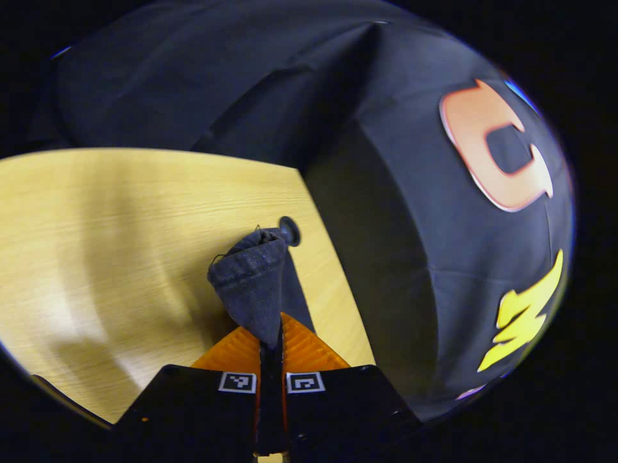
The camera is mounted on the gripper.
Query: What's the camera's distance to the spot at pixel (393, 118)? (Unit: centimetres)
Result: 29.4cm
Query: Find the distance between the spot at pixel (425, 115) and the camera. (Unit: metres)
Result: 0.267m
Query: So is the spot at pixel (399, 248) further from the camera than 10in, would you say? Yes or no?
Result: Yes
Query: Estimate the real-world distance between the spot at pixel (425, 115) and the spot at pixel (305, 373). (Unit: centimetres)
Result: 41.8cm
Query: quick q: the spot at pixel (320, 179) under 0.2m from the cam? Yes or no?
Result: No
